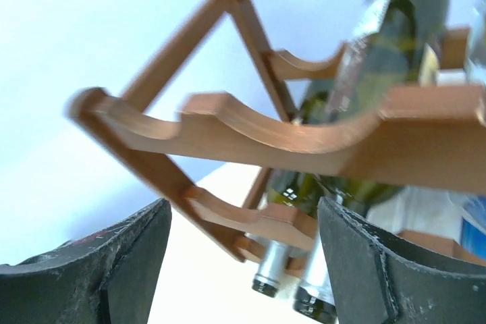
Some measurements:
> can u tell if the wine rack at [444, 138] is left or right of gripper
Tell me briefly.
Easy: right.
> How far does the wine bottle at [390, 59] sit to either side of the jaws? Tell me briefly.
Probably 10.5 centimeters right.
> How far ahead of your fingertips is the wine bottle at [390, 59], counting only the way the gripper faces? Tell me briefly.
Looks like 11.5 centimeters.
